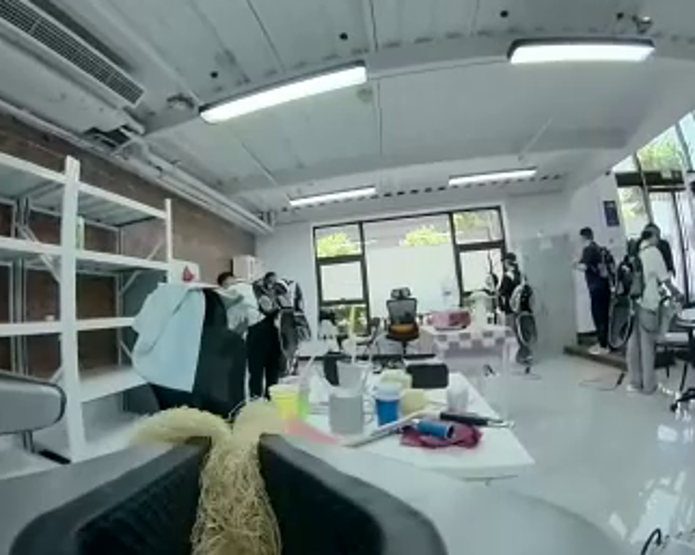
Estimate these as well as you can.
The camera depth at point (432,251) is 18.2 feet.
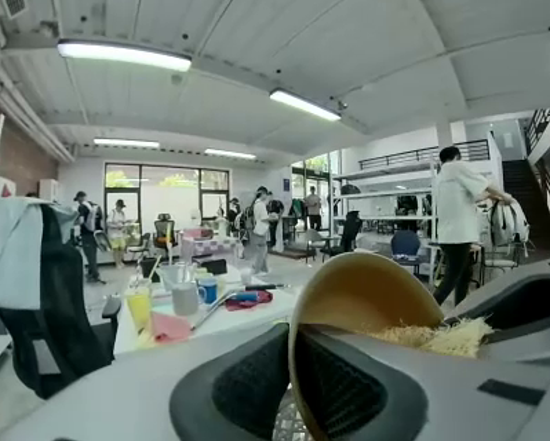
The camera depth at the tan bowl located at (371,288) is 0.4 feet.
